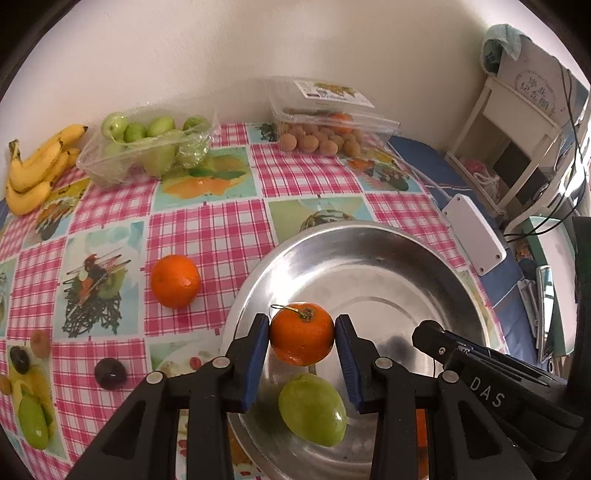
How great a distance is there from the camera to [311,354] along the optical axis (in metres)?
0.106

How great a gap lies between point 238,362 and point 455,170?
56.8cm

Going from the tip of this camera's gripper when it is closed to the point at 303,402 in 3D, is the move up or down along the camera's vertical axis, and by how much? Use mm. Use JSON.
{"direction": "down", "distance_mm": 47}

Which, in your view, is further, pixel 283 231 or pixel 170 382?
pixel 283 231

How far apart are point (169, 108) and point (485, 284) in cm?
52.8

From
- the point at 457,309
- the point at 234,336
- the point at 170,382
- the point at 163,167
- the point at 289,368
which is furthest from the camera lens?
the point at 163,167

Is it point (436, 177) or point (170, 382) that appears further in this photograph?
point (436, 177)

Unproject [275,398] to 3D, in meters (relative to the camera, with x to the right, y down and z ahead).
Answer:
(-0.017, 0.098, 0.137)

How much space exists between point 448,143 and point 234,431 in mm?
699

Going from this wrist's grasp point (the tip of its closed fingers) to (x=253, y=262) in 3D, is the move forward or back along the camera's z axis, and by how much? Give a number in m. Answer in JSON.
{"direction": "forward", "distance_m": 0.061}

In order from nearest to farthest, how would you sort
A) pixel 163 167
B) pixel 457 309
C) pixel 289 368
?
pixel 289 368
pixel 457 309
pixel 163 167

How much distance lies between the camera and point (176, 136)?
19.0cm

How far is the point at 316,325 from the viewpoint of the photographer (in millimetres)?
107

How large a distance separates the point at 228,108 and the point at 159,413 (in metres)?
0.391

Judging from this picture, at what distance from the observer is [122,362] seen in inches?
4.84

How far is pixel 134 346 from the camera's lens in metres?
0.133

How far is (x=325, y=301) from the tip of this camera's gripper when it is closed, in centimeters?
5.8

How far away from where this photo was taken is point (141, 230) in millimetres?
184

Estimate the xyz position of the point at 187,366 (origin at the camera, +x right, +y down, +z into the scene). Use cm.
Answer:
(-8.1, 7.7, 13.7)

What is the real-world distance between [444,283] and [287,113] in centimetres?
25.1

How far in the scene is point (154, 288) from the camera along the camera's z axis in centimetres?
13.6

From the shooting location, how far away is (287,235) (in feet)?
0.698

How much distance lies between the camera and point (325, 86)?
0.851 ft

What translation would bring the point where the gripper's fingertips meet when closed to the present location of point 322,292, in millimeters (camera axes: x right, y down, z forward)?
(19, -7, 56)

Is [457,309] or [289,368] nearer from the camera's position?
[289,368]

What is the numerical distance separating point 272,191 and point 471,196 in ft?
1.357

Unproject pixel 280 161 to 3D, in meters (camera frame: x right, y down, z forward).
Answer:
(-0.025, -0.129, 0.277)
